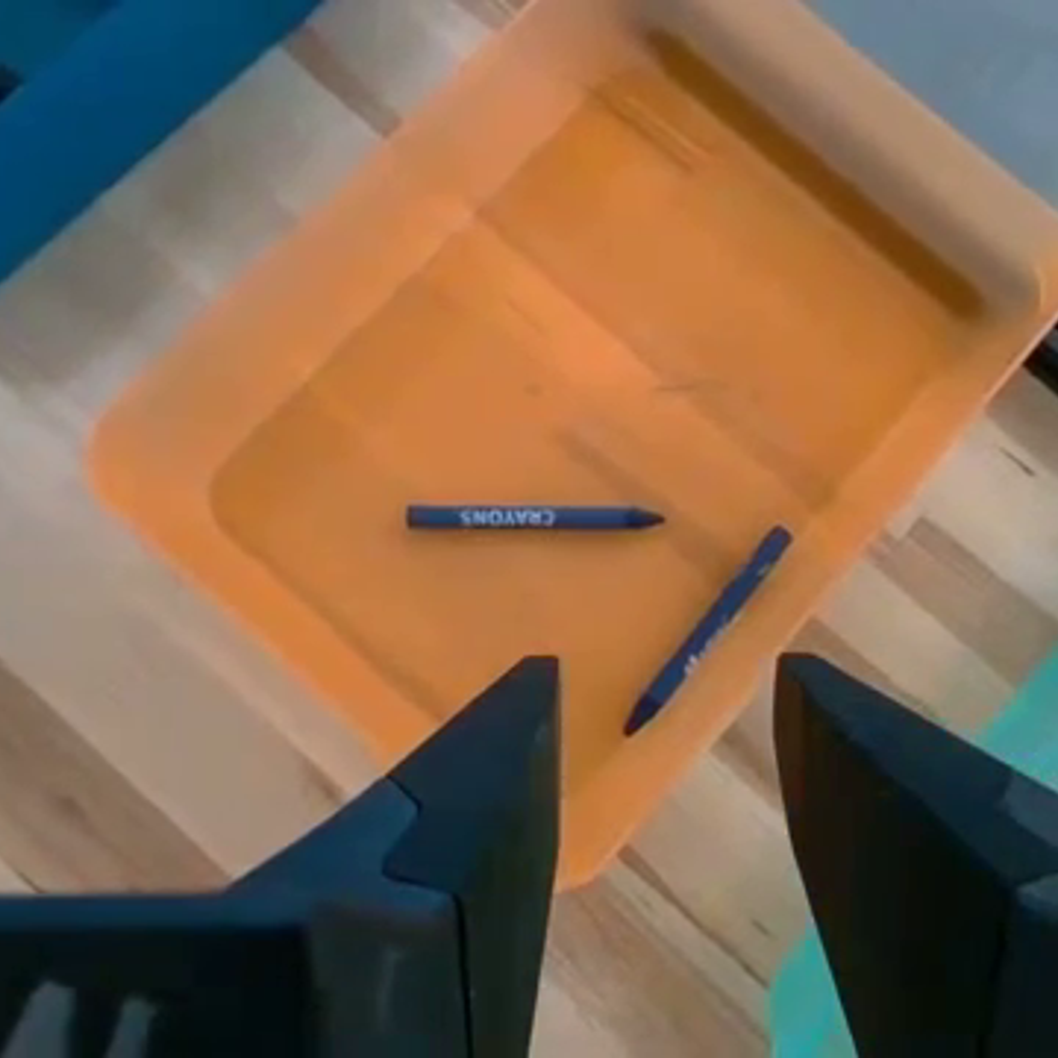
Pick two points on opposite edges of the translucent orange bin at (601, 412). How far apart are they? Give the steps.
True size ≈ 27.4 cm
Opposite edges: (315, 686), (863, 56)
Apparent size = √((863 - 315)² + (686 - 56)²) = 835 px
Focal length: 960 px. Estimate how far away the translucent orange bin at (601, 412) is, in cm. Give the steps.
Distance from the camera = focal length × true size / apparent size = 960 × 27.4 / 835 = 31.5 cm
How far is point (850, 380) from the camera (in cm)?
35.0
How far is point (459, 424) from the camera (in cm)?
33.8
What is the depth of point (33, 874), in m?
0.31
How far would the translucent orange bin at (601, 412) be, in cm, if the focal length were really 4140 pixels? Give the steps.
Distance from the camera = focal length × true size / apparent size = 4140 × 27.4 / 835 = 135.9 cm
